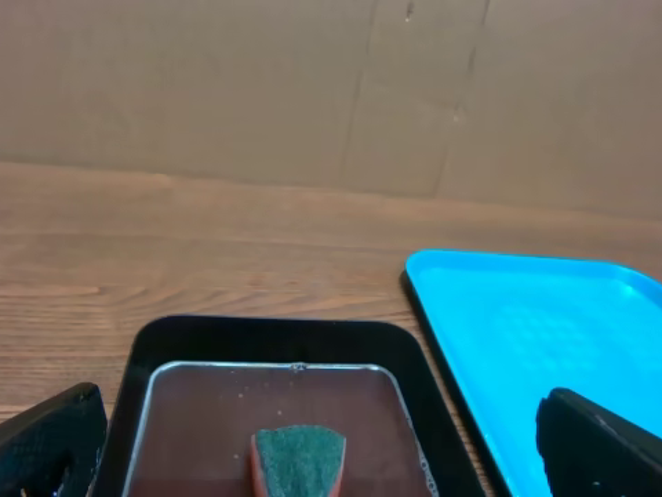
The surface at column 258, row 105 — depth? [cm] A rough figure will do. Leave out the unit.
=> 56
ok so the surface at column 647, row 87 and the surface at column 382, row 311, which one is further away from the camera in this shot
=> surface at column 647, row 87
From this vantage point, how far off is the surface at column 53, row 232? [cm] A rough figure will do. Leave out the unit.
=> 43
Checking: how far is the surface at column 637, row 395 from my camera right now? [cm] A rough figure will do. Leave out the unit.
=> 36
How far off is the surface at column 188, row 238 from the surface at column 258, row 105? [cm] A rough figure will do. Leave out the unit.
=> 21
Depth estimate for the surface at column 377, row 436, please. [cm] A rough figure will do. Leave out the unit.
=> 29
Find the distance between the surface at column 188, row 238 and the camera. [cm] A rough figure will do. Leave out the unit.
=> 46
